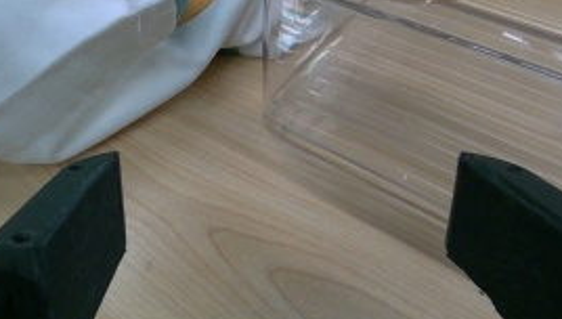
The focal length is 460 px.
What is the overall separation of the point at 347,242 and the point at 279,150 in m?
0.052

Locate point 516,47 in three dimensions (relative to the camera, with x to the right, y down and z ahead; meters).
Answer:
(0.128, -0.062, 0.257)

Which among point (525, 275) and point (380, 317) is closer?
point (525, 275)

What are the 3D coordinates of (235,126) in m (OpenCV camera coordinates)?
(-0.022, -0.015, 0.214)

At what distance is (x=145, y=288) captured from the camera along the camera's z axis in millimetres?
164

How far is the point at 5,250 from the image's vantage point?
0.061 metres

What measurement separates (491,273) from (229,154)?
5.25 inches

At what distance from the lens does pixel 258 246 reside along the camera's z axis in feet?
0.578

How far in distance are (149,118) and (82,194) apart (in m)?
0.145

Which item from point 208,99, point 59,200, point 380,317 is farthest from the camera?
point 208,99

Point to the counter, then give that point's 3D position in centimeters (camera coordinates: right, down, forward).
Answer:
(244,307), at (-1.3, 5.2, 16.1)

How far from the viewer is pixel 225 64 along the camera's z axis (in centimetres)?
24.2

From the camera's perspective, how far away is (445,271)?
0.173m

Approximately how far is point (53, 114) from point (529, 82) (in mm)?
227

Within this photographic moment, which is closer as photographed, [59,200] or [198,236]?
[59,200]

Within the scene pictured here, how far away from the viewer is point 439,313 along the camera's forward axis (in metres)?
0.163

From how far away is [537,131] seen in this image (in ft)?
0.713

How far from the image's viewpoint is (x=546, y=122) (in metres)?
0.221
